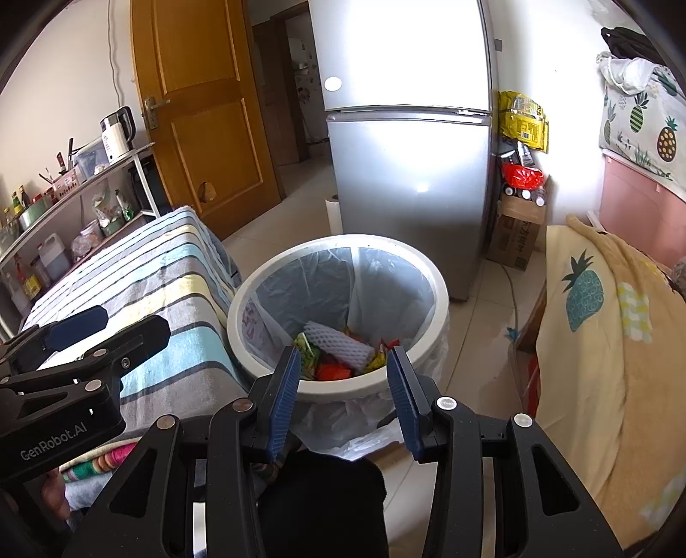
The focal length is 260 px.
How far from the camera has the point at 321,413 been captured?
0.716 feet

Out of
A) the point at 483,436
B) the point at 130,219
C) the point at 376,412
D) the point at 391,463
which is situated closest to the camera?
the point at 483,436

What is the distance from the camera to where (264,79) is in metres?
2.071

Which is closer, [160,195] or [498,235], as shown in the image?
[498,235]

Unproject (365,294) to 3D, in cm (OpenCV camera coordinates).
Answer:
(3.6, 0.8, 39.1)

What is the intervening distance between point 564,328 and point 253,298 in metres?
0.480

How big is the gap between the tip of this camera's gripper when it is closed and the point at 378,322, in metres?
0.269

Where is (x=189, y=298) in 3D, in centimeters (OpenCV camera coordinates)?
(-15.8, 1.0, 24.3)

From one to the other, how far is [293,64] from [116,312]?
364.2 centimetres

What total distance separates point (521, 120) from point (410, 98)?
1.689ft

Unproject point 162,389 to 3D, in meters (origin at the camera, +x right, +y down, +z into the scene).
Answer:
(-0.138, 0.078, 0.159)

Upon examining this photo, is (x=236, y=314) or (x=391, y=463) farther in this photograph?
(x=391, y=463)

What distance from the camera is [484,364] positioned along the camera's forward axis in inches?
26.20

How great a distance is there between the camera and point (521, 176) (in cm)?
70.5

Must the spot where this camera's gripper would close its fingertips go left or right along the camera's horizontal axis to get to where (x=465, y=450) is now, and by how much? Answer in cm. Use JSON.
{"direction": "right", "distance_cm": 3.1}

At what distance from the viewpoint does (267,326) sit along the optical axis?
0.346 meters

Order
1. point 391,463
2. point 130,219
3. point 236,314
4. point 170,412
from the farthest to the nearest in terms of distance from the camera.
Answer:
point 130,219 > point 391,463 > point 236,314 > point 170,412

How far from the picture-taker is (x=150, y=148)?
927 mm

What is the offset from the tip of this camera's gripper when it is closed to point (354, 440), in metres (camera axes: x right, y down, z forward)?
(0.013, 0.118, 0.109)

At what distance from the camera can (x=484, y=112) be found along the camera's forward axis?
44.9 centimetres

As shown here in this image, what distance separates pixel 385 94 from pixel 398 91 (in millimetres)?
38

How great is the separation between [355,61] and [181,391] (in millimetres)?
785

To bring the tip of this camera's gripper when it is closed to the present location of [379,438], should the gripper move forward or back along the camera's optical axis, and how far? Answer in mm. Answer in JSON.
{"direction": "forward", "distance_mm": 92}

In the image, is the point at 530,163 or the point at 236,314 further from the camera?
the point at 530,163

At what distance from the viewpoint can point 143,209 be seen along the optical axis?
3.734ft

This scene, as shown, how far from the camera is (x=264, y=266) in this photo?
0.344m

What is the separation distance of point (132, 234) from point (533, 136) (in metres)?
1.288
